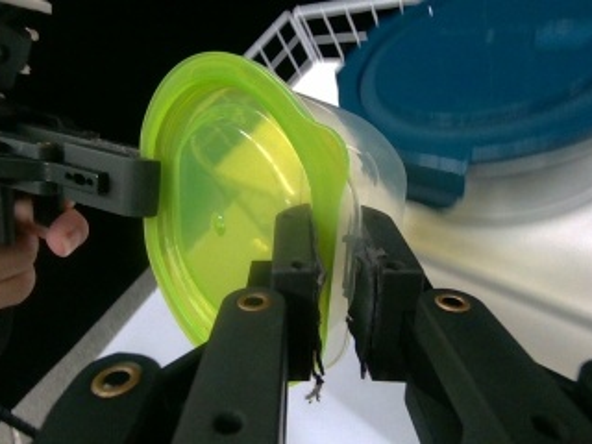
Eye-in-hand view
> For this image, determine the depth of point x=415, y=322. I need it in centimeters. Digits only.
7
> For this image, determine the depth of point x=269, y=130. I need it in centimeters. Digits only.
10
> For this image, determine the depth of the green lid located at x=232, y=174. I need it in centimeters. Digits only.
12
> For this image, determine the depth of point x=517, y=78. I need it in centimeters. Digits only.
17
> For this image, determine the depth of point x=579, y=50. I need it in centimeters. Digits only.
16
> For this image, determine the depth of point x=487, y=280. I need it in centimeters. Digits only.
38
